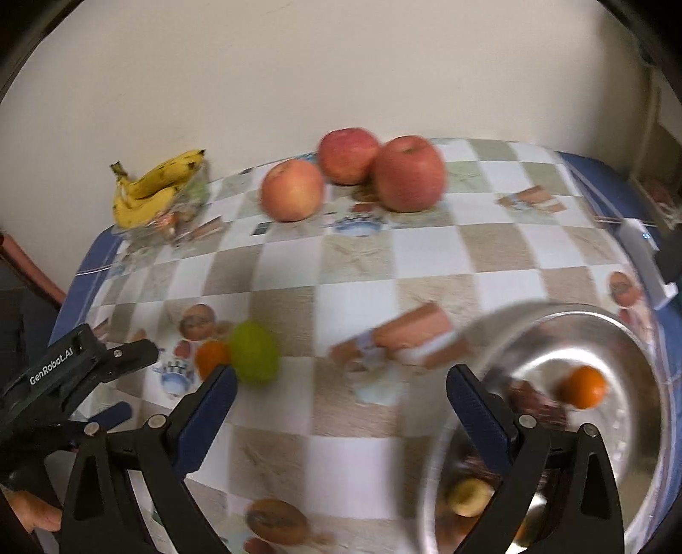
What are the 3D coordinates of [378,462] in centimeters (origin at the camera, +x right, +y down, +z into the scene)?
(2.6, 11.4, 14.9)

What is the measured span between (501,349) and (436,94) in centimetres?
33.5

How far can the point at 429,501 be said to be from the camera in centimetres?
10.4

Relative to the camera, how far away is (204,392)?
0.083 m

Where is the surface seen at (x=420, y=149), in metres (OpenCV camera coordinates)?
(0.076, -0.136, 0.213)

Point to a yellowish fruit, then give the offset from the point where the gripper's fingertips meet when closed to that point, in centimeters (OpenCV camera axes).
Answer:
(469, 497), offset (7.7, 8.6, -2.3)

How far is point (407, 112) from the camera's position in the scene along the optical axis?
29.6 centimetres

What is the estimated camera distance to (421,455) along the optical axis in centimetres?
14.5

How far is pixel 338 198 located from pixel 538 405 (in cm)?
28.6

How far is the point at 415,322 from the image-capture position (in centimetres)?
19.0

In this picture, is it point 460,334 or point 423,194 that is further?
point 423,194

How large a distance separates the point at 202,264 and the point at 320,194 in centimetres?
16.1

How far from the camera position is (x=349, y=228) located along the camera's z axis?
0.847 ft

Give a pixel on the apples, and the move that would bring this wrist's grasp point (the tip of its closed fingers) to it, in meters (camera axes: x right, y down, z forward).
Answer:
[409, 173], offset (0.063, -0.146, 0.086)

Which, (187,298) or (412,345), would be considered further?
(187,298)

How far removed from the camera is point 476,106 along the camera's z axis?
0.267 meters

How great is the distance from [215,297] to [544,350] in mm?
302

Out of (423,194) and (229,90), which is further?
(229,90)

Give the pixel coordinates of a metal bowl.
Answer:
[640, 341]

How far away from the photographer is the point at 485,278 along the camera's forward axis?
19.1 centimetres
